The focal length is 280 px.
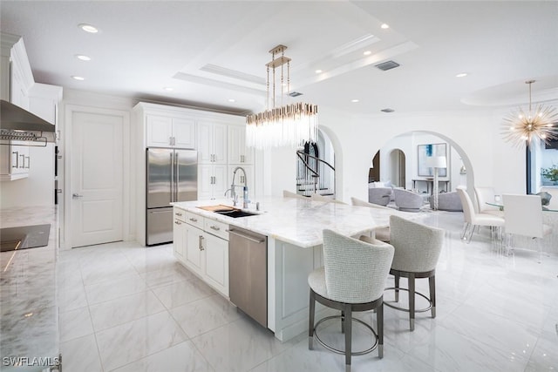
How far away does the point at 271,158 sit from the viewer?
6.08m

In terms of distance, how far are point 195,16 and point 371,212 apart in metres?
2.48

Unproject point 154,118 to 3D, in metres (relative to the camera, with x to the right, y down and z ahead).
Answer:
(-2.13, -1.15, 4.82)

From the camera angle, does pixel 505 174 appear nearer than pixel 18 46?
No

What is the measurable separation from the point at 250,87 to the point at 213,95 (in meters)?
0.73

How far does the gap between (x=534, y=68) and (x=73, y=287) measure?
241 inches

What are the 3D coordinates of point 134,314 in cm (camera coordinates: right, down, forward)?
(-131, 117, 256)

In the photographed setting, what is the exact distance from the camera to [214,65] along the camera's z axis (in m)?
3.85

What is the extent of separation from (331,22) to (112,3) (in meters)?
1.88

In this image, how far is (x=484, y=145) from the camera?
251 inches

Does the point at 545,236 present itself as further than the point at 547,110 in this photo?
No

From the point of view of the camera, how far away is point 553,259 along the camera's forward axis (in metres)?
4.11

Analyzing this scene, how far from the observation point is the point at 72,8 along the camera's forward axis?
2.25m

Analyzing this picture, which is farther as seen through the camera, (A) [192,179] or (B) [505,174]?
(B) [505,174]

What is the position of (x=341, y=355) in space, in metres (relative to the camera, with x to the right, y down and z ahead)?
(0.45, 1.21, 2.02)

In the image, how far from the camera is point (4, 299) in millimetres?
1064

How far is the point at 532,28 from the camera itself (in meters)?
2.55

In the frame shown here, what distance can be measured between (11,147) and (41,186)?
56.2 inches

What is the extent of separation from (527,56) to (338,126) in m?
3.61

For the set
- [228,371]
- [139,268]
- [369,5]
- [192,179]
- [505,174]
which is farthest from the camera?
[505,174]

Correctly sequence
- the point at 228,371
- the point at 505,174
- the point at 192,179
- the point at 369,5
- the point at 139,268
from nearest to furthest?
1. the point at 228,371
2. the point at 369,5
3. the point at 139,268
4. the point at 192,179
5. the point at 505,174

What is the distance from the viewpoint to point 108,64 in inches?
135

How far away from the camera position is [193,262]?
329 centimetres
